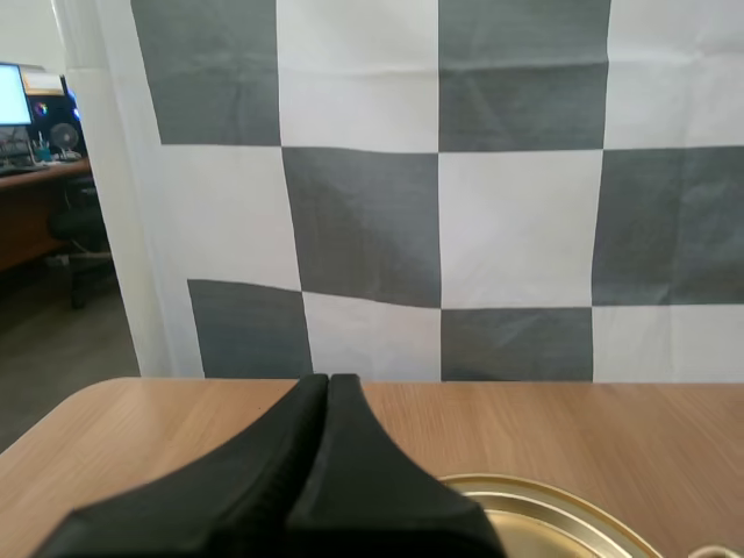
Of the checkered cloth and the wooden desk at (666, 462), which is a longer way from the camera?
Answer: It's the checkered cloth.
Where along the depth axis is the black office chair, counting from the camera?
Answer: The camera is 2920 millimetres from the black office chair.
